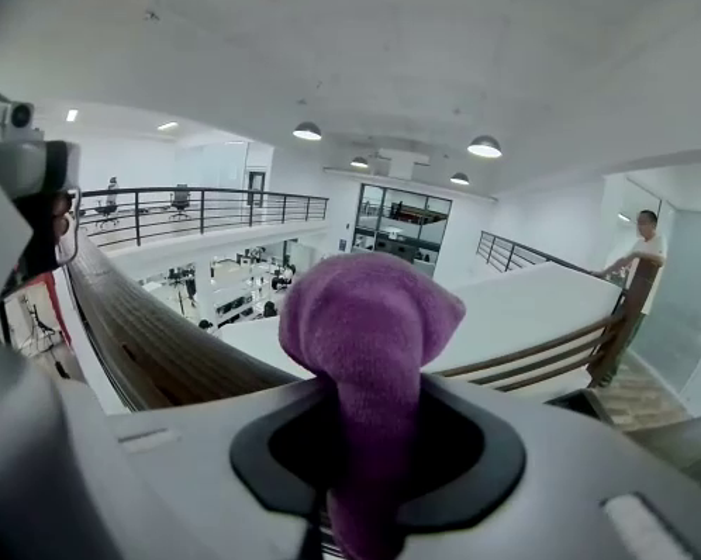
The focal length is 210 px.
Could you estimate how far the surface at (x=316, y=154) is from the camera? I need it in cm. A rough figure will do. 617cm, roughly.
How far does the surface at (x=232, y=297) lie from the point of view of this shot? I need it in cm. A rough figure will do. 501cm from the camera.
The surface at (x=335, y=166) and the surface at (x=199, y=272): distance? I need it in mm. Around 5484mm.
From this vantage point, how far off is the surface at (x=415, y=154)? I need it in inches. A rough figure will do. It's 185in away.
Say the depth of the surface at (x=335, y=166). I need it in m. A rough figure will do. Close to 6.96m.
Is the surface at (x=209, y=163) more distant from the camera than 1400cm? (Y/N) N.
